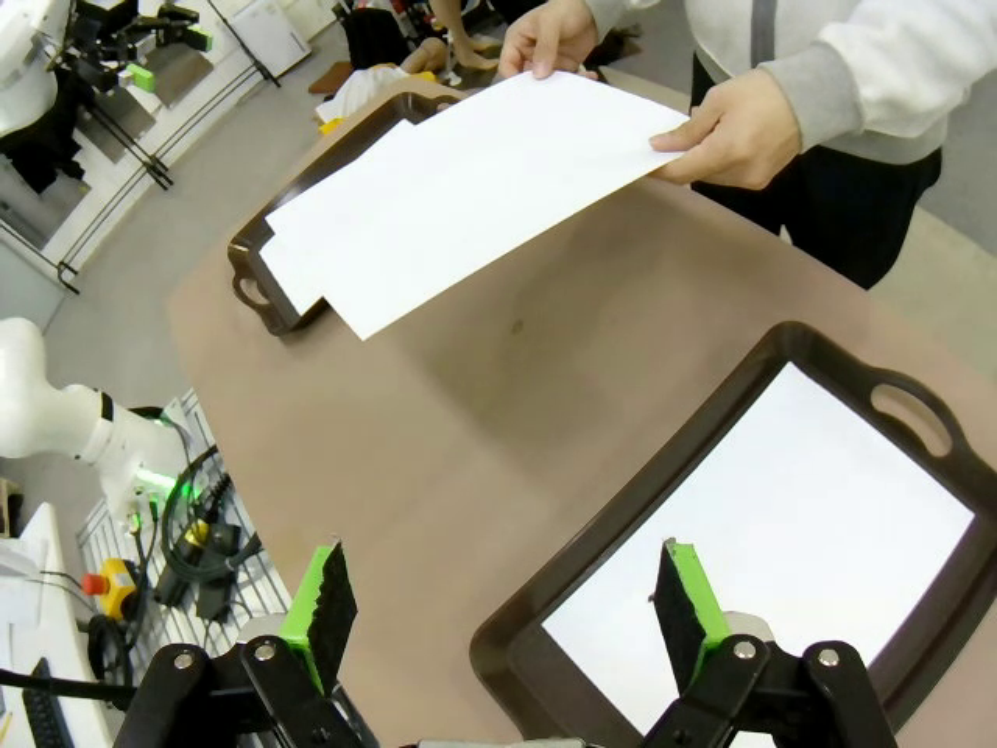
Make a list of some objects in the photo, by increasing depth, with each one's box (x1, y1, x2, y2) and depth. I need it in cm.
- brown plastic tray: [470, 323, 997, 748]; 40.5 cm
- brown plastic tray: [227, 92, 458, 337]; 76.9 cm

